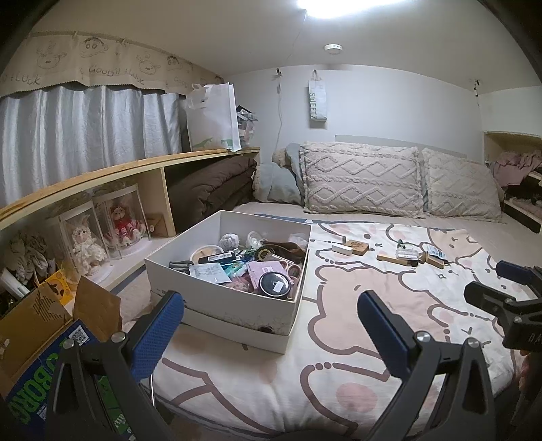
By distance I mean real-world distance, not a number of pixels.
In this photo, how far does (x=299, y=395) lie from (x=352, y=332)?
0.149 metres

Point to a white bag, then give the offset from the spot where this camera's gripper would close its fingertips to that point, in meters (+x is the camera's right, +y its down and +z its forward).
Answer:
(213,115), offset (-0.282, -0.635, 0.786)

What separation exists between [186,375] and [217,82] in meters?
1.724

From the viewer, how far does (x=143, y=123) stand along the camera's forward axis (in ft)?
2.556

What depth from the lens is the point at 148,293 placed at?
43.4cm

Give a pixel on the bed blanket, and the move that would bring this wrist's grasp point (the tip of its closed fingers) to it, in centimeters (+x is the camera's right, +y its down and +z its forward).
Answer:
(338, 373), offset (10.4, 17.2, 11.4)

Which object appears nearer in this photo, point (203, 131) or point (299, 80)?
point (203, 131)

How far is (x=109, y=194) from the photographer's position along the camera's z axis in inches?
19.02

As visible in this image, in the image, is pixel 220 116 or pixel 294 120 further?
pixel 294 120

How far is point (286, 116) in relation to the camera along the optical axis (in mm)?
1342

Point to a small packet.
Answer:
[434, 251]

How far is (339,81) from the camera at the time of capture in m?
1.122

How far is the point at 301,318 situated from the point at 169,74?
128.0cm

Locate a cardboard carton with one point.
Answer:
(40,339)

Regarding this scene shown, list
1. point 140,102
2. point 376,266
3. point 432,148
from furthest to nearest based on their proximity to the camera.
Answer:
1. point 432,148
2. point 140,102
3. point 376,266

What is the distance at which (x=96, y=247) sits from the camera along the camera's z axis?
17.36 inches

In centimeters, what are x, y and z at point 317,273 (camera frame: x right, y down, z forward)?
(12.6, 10.4, 51.5)

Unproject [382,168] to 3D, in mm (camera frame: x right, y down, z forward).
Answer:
(586, -330, 916)

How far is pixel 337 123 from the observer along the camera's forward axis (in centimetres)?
126.3

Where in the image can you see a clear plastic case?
(405,253)

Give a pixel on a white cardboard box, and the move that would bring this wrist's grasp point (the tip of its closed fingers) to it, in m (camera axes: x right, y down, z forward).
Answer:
(216, 301), offset (-0.076, 0.066, 0.158)

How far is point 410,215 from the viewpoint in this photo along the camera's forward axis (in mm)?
906

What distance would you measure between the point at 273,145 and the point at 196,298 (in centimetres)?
139.1
